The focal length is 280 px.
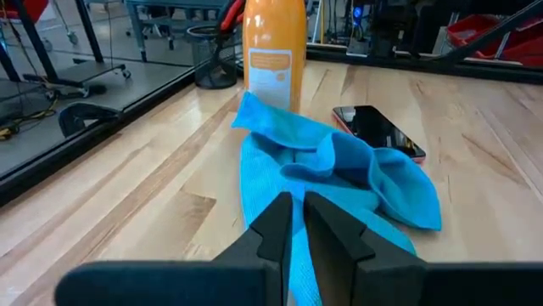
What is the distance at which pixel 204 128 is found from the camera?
420mm

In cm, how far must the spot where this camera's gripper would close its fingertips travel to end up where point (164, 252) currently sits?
18.1

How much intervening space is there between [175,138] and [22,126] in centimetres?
275.6

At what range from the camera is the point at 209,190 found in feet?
1.002

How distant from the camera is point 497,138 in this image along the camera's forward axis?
1.286 ft

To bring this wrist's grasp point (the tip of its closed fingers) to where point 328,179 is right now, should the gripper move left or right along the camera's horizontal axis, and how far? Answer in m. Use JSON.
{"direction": "right", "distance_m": 0.047}

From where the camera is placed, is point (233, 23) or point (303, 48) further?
point (233, 23)

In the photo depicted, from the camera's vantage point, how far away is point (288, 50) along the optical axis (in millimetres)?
334

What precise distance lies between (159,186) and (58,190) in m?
0.112

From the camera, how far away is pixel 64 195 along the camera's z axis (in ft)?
0.981

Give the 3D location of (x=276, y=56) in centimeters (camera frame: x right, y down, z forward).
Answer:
(0.3, -12.1, 33.5)

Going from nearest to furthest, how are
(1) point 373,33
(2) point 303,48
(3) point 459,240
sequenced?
(3) point 459,240 → (2) point 303,48 → (1) point 373,33

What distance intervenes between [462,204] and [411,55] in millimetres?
492

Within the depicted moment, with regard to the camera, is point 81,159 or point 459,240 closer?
point 459,240

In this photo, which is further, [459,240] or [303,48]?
[303,48]

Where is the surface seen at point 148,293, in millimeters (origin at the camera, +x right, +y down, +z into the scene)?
(-16, 18, 35)

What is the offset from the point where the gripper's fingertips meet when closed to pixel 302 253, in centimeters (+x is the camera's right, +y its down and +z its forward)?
(1.0, 5.0, 8.5)

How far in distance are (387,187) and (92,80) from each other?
3.748 meters

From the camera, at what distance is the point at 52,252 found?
24.0 cm

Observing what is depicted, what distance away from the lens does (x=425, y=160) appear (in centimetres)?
35.1

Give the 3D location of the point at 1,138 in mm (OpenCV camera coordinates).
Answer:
(-2117, -128, 2111)

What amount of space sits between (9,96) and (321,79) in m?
3.261

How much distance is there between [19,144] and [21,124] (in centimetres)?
36.0

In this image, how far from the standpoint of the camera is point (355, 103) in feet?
1.617

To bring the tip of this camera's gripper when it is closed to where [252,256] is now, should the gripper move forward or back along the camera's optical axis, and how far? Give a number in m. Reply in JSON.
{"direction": "back", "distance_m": 0.051}

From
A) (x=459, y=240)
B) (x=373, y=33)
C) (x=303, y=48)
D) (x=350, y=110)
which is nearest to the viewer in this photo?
(x=459, y=240)

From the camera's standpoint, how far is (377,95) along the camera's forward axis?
0.522 metres
